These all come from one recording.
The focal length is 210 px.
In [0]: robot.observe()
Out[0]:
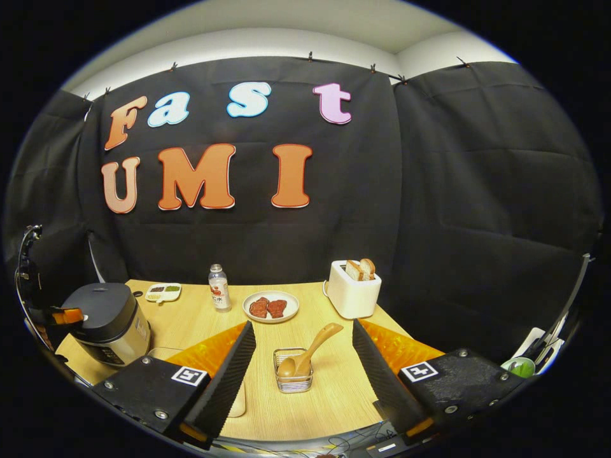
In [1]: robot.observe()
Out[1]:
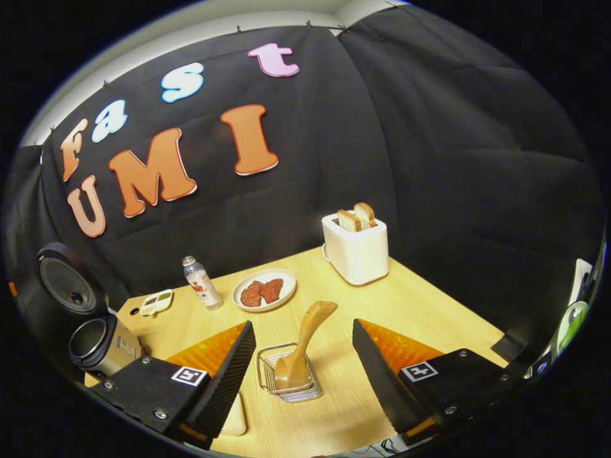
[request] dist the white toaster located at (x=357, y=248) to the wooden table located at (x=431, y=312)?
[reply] Going straight from the white toaster located at (x=357, y=248) to the wooden table located at (x=431, y=312) covers 24.8 cm.
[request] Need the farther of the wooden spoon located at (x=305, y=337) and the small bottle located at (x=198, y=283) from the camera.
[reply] Of the wooden spoon located at (x=305, y=337) and the small bottle located at (x=198, y=283), the more remote from the camera is the small bottle.
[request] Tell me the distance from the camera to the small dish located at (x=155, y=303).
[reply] From where the picture was taken, the small dish located at (x=155, y=303) is about 60.3 cm away.
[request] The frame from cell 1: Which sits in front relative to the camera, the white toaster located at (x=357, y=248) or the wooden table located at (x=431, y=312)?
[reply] For the white toaster located at (x=357, y=248) versus the wooden table located at (x=431, y=312), closer to the camera is the wooden table.
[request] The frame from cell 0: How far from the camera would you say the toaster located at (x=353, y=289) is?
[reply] Along the camera's viewing axis, the toaster located at (x=353, y=289) is 59.0 cm out.
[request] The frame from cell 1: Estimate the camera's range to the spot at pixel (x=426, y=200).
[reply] The z-distance from the camera to the spot at pixel (x=426, y=200) is 72.1 cm.
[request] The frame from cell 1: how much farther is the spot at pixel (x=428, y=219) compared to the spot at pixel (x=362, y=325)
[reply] Behind the spot at pixel (x=362, y=325), at a greater camera distance, sits the spot at pixel (x=428, y=219), by 61.5 cm.
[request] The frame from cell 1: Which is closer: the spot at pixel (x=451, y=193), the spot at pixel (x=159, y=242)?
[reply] Looking at the spot at pixel (x=451, y=193) and the spot at pixel (x=159, y=242), the camera sits closer to the spot at pixel (x=451, y=193).
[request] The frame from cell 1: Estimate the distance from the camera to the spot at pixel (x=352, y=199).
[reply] The estimated depth of the spot at pixel (x=352, y=199) from the camera is 85.7 cm.
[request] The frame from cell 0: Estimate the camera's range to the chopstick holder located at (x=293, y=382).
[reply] The distance between the lens and the chopstick holder located at (x=293, y=382) is 28.5 cm.
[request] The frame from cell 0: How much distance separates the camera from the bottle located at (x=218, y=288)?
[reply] Looking through the camera, the bottle located at (x=218, y=288) is about 61.3 cm away.
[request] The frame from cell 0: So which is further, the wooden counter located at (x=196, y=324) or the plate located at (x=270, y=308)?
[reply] Of the wooden counter located at (x=196, y=324) and the plate located at (x=270, y=308), the more remote from the camera is the plate.
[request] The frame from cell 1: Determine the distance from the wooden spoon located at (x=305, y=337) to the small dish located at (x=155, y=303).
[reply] As the crow flies, the wooden spoon located at (x=305, y=337) to the small dish located at (x=155, y=303) is 74.2 cm.
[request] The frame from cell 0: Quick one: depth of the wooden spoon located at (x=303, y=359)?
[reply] The z-distance from the camera to the wooden spoon located at (x=303, y=359) is 32.0 cm.
